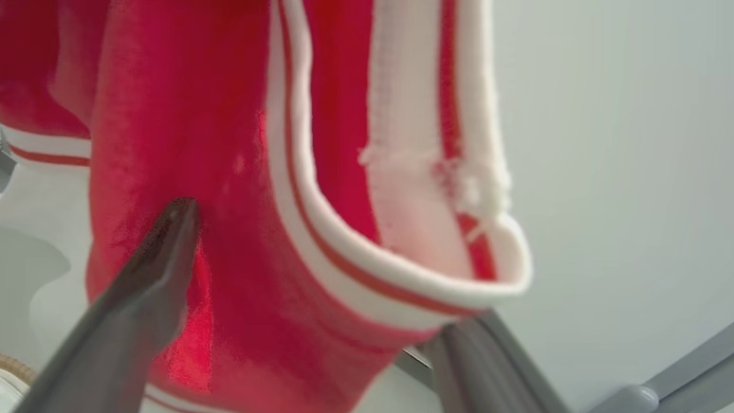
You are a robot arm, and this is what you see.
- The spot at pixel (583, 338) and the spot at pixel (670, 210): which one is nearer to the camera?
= spot at pixel (670, 210)
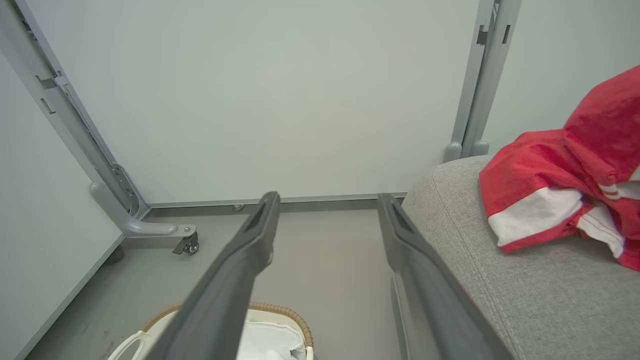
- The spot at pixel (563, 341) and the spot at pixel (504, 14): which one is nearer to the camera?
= spot at pixel (563, 341)
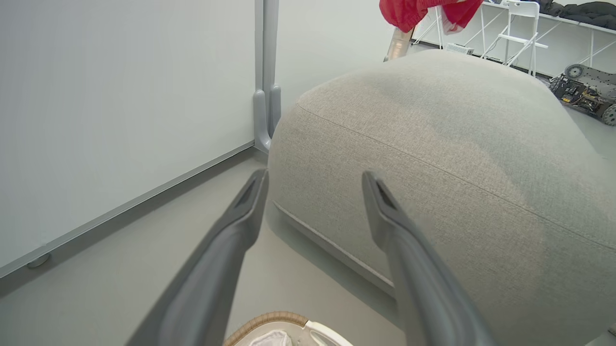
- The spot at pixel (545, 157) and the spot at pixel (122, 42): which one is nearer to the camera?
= spot at pixel (545, 157)
